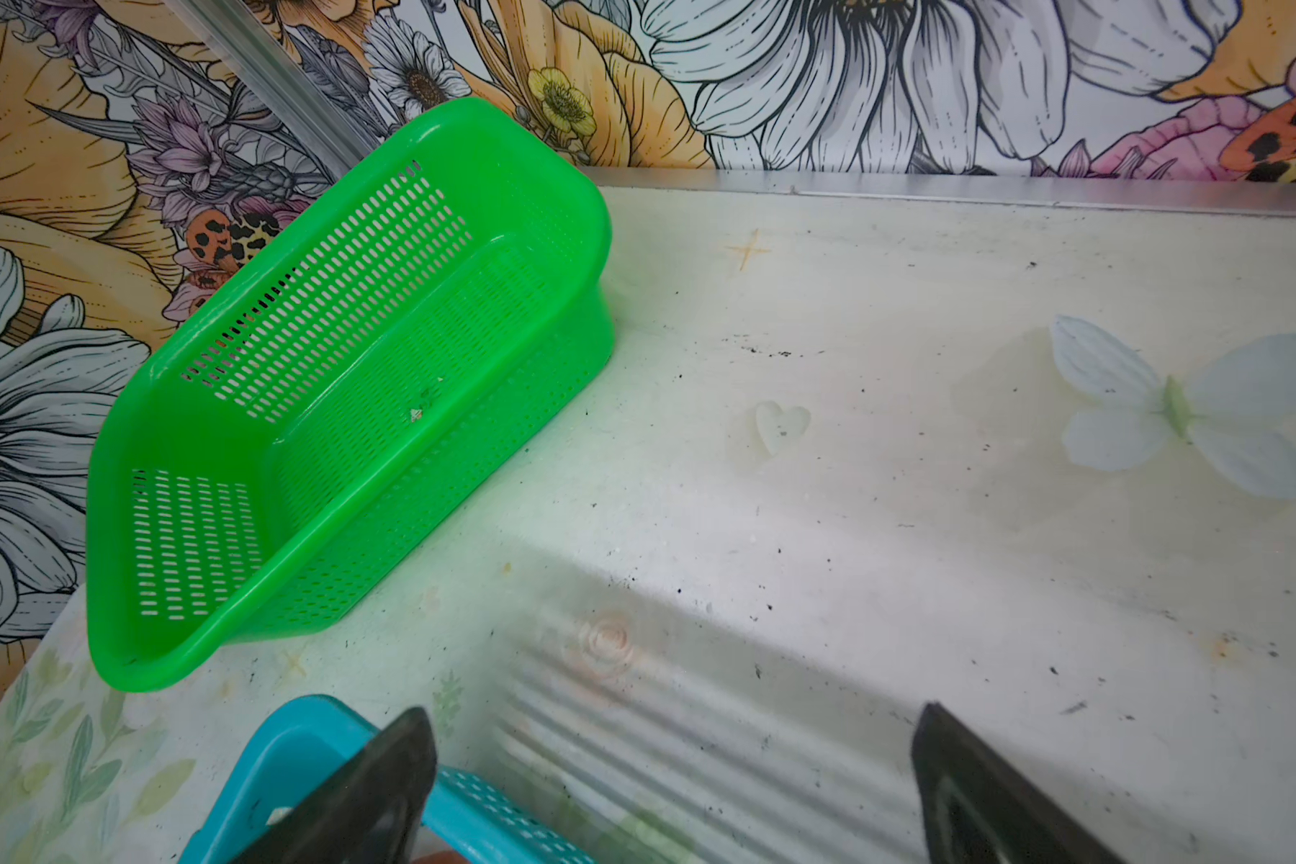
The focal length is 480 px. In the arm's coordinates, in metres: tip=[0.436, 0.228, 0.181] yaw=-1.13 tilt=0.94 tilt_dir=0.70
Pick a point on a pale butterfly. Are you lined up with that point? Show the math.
Pale butterfly: at (1244, 406)
Spot straight below the gripper: (779, 709)
Offset right in the image ~ 0.225 m
Offset up in the image ~ 0.119 m
Image right, in the arm's axes = (cos(yaw), sin(yaw)) = (cos(-1.13), sin(-1.13)) = (0.427, -0.904)
Image up, in the arm's axes = (-sin(yaw), cos(yaw)) = (0.904, 0.427)
Move = offset right * image right + offset up * image up = 0.225 * (0.427, -0.904) + 0.119 * (0.904, 0.427) = (0.204, -0.153) m
Target = tip + move = (0.436, 0.228) + (0.204, -0.153) = (0.640, 0.075) m
Length of the move = sqrt(0.204**2 + (-0.153)**2) = 0.255 m
Lined up (within 0.02 m)? 0.255 >= 0.02, so no
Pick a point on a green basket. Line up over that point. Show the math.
Green basket: at (405, 337)
Spot straight below the gripper: (779, 709)
Offset right in the image ~ -0.308 m
Offset up in the image ~ 0.285 m
Image right, in the arm's axes = (cos(yaw), sin(yaw)) = (cos(-1.13), sin(-1.13)) = (0.427, -0.904)
Image up, in the arm's axes = (-sin(yaw), cos(yaw)) = (0.904, 0.427)
Move = offset right * image right + offset up * image up = -0.308 * (0.427, -0.904) + 0.285 * (0.904, 0.427) = (0.126, 0.400) m
Target = tip + move = (0.436, 0.228) + (0.126, 0.400) = (0.562, 0.628) m
Length of the move = sqrt(0.126**2 + 0.400**2) = 0.419 m
Lined up already (within 0.02 m)? 0.419 >= 0.02, so no
